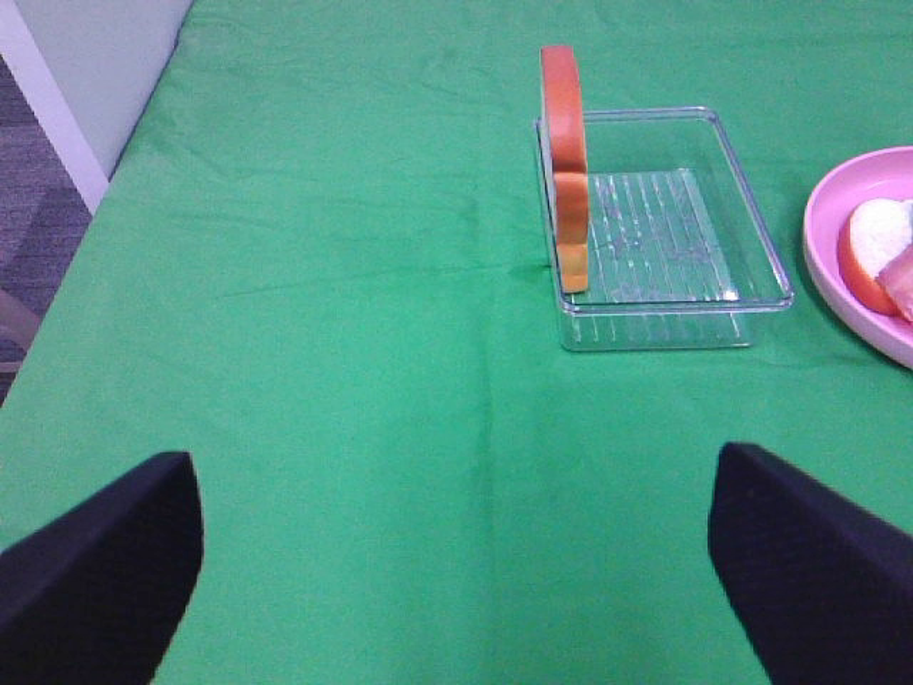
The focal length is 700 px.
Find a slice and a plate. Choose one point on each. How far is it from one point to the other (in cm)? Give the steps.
Slice: at (562, 100), depth ~ 39.8 cm
Plate: at (882, 171), depth ~ 51.1 cm
Gap across the image ~ 24.7 cm
Depth gap = 51.1 - 39.8 = 11.3 cm
Straight-line distance = sqrt(gap across the image**2 + depth gap**2) = sqrt(24.7**2 + 11.3**2) = 27.2 cm
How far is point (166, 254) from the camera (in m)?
0.513
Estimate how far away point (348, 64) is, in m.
0.672
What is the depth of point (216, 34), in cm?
71.2
